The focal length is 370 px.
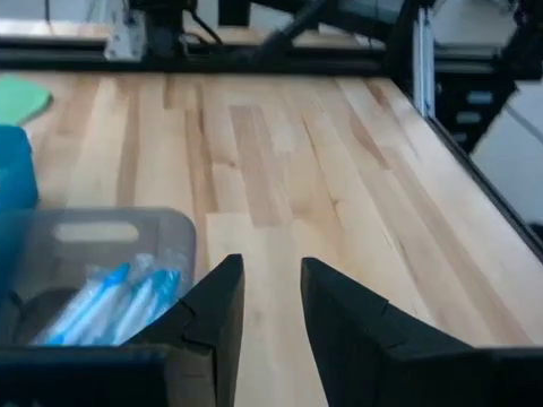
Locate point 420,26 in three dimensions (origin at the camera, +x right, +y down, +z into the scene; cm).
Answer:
(21.2, -25.5, 54.6)

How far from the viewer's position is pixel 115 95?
473mm

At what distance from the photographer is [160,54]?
20.26 inches

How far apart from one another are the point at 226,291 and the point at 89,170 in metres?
0.34

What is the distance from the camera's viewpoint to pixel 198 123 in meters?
0.45

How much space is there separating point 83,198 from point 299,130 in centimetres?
27.0

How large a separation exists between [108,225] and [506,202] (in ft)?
1.37

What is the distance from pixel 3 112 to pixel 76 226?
28.8 centimetres

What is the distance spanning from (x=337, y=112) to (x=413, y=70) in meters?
0.15

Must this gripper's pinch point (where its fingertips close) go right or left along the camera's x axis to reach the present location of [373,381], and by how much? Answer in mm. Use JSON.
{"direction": "right", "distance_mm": 17}

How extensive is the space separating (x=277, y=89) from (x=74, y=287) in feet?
1.28

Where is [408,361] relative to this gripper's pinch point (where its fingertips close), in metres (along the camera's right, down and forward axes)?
(0.019, 0.002, -0.056)

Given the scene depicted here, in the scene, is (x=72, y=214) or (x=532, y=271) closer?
(x=72, y=214)

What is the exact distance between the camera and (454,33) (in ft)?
10.37

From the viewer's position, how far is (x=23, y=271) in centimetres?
27.6

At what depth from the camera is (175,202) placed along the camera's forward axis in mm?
355

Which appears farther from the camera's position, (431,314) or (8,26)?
(8,26)

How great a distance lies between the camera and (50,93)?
1.474 feet

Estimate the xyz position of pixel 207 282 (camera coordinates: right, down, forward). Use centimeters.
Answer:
(-1.5, 1.8, 8.4)

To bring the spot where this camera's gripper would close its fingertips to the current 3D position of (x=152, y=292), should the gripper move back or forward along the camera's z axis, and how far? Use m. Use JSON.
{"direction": "forward", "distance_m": 0.128}

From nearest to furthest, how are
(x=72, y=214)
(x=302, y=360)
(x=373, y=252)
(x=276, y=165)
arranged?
(x=72, y=214), (x=302, y=360), (x=373, y=252), (x=276, y=165)

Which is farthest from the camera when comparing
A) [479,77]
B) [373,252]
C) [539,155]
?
[539,155]

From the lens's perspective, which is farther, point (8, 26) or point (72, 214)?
point (8, 26)

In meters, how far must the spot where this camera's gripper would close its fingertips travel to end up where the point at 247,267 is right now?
0.21

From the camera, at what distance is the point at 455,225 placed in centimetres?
39.2

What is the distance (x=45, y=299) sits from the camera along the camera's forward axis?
26.2cm

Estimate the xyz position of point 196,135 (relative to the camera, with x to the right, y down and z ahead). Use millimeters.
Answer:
(-92, -82, 436)
